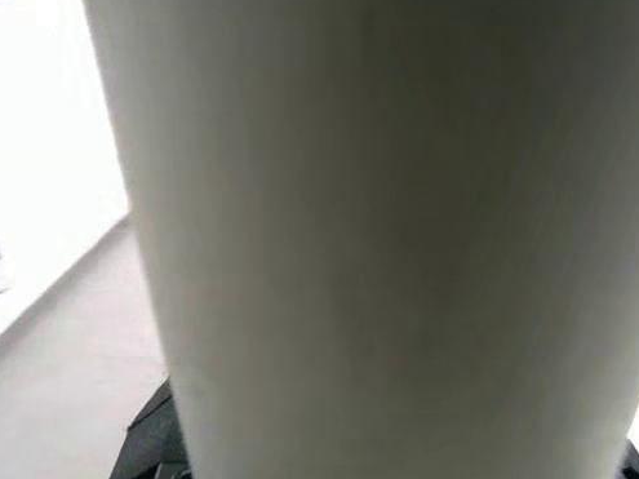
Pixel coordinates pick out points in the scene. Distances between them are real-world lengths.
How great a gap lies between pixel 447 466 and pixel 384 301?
2.0 centimetres

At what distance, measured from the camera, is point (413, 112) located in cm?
3.9

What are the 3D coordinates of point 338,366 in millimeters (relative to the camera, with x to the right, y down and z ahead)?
(2, 11, 47)

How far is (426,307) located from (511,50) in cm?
2.1

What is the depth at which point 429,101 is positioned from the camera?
39mm

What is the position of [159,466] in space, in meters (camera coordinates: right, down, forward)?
(-0.024, 0.035, 0.078)

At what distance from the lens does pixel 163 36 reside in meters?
0.041

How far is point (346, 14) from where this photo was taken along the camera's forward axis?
1.49 inches

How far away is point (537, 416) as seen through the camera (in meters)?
0.049

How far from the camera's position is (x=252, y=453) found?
0.054 metres

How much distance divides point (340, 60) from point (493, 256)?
0.020 metres

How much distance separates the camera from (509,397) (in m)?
0.047

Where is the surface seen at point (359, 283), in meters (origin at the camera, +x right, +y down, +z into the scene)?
(0.003, 0.004, 0.044)

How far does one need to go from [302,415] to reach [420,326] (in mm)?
15

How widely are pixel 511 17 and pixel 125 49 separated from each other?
0.030m

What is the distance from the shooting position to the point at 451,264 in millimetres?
43

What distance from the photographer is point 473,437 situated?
0.161 ft

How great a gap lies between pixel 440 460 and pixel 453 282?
0.063 feet
